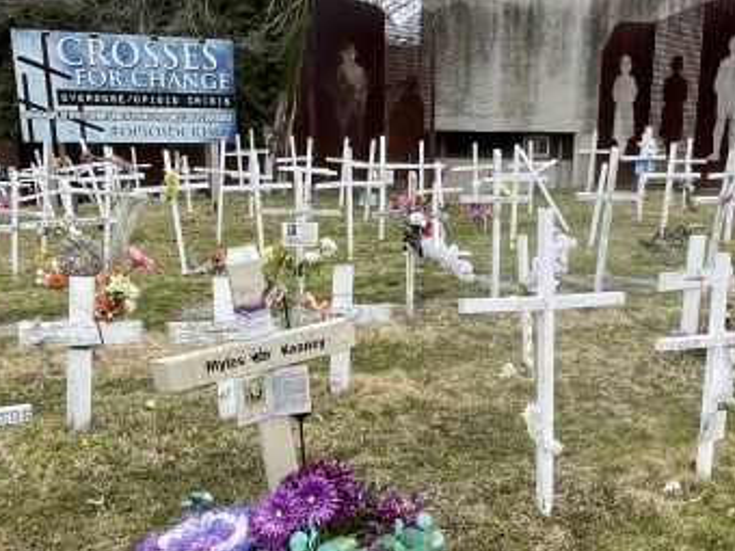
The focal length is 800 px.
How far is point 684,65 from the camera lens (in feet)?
49.7

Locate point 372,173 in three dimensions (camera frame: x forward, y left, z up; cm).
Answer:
(1197, -11, 148)

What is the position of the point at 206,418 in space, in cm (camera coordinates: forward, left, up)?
(474, 93, -85)

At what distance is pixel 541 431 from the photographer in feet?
11.2

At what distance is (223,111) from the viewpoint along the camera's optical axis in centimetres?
1457

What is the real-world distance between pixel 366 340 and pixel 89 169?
5780 mm

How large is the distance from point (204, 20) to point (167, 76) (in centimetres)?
317

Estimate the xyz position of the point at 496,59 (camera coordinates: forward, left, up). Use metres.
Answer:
(20.58, -3.33, 5.46)

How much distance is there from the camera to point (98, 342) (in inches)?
164

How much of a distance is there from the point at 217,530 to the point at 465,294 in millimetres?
4909

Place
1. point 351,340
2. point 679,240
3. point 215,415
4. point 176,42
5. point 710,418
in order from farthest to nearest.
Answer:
point 176,42 → point 679,240 → point 215,415 → point 710,418 → point 351,340

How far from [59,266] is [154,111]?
29.0ft

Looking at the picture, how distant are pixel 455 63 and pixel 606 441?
1760 centimetres

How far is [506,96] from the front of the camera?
20.7m

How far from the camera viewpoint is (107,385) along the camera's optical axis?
17.7ft

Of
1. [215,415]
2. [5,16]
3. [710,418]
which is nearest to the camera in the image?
[710,418]

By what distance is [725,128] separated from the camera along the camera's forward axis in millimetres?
15342

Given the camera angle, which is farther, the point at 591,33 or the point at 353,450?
the point at 591,33

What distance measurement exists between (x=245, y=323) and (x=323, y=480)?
69 centimetres

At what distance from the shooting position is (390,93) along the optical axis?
48.4ft

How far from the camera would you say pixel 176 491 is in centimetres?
382

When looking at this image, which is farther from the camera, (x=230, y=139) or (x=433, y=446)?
(x=230, y=139)
